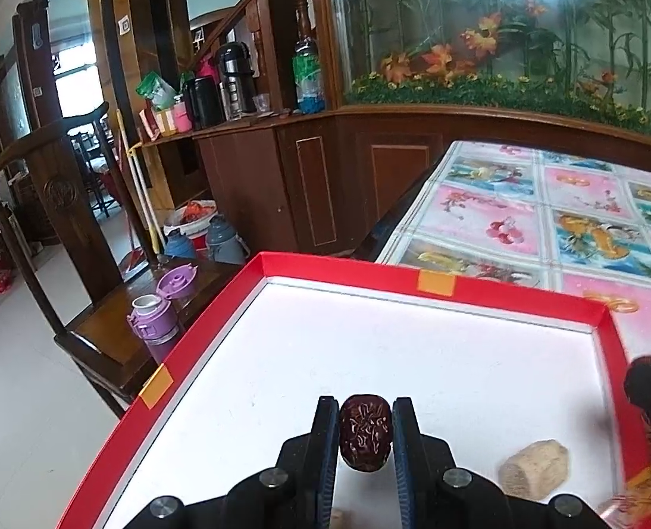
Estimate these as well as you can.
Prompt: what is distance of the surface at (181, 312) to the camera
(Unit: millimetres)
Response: approximately 467 mm

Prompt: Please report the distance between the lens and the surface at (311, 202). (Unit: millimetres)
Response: approximately 1525 mm

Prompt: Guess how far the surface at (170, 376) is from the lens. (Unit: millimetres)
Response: approximately 193 mm

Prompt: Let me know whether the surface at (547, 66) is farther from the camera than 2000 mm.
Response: no

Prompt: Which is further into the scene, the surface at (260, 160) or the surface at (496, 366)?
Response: the surface at (260, 160)

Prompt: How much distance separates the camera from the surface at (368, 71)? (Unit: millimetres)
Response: approximately 1298 mm

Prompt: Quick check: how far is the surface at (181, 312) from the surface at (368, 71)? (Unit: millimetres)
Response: approximately 1221 mm

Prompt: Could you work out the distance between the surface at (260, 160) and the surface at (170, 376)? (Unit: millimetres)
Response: approximately 1334 mm

